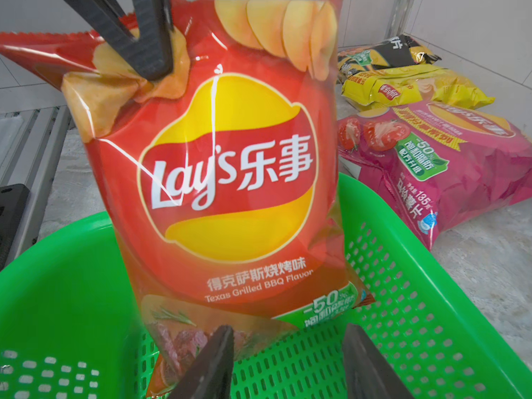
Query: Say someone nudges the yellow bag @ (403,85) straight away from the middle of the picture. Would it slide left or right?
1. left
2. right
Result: 2
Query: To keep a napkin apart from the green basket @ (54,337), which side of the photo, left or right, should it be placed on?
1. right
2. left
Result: 1
